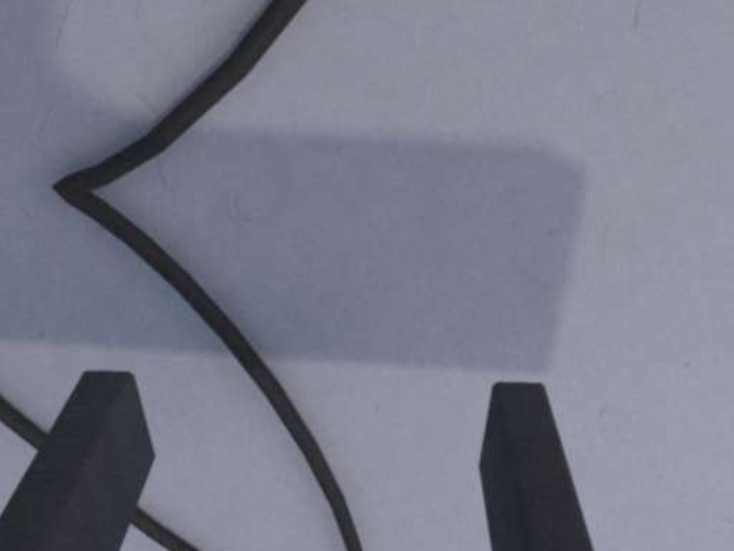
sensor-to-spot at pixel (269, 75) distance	105 millimeters
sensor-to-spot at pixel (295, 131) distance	110 millimeters
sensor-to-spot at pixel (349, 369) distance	140 millimeters
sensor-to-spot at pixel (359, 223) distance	120 millimeters
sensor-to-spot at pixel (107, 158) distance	113 millimeters
